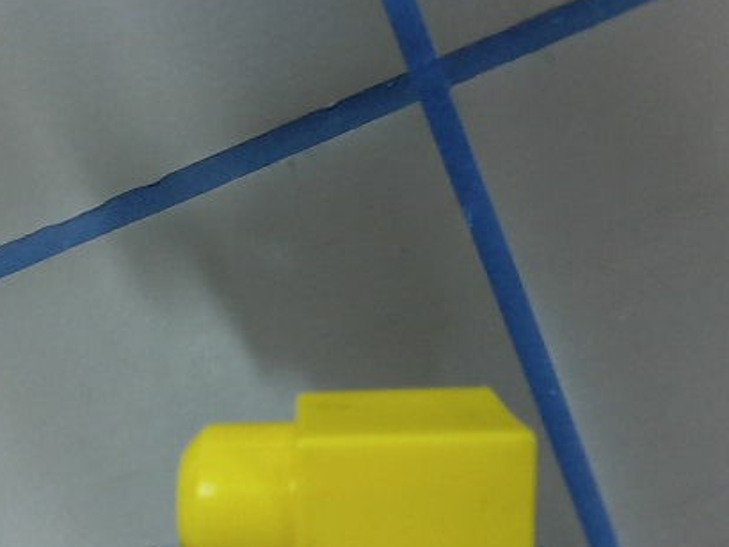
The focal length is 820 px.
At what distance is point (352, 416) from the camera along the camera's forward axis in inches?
5.49

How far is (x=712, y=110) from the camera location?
10.94 inches

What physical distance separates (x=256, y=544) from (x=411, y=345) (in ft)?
0.495

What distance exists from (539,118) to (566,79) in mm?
15

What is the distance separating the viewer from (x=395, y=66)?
26.8 centimetres

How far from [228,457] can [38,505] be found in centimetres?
17.4

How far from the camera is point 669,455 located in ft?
0.959

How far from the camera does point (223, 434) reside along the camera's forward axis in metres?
0.142

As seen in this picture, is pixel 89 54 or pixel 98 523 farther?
pixel 98 523

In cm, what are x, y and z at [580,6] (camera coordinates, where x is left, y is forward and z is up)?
(-6.8, 27.0, 8.5)

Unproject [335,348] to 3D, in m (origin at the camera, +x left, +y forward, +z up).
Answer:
(0.010, 0.278, -0.026)

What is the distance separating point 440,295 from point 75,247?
122mm

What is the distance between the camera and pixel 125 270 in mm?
269

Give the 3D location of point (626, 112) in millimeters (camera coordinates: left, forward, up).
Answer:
(-84, 276, 52)

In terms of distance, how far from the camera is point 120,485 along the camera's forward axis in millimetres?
278

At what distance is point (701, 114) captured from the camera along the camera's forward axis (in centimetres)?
27.8

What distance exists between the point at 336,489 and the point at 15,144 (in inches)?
7.36

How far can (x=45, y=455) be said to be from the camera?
27.4 centimetres

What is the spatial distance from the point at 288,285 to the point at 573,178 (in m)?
0.099
